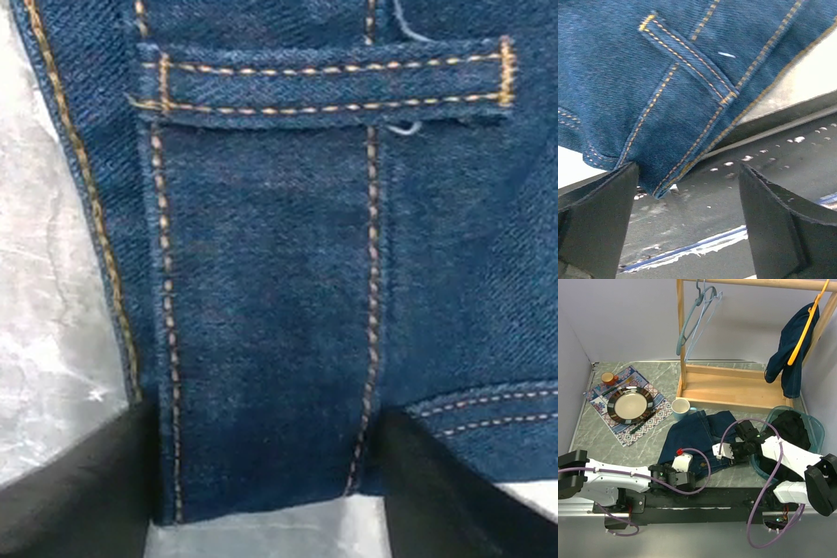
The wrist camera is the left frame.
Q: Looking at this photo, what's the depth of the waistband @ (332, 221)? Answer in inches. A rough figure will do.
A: I'd estimate 5 in.
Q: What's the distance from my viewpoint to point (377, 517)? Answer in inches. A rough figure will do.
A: 7 in, roughly.
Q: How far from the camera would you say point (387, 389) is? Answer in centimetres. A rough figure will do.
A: Somewhere near 15 cm.
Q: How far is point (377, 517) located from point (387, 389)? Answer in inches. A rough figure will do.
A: approx 2 in
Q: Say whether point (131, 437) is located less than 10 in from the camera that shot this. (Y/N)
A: Y
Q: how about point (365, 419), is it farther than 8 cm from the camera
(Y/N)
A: Y
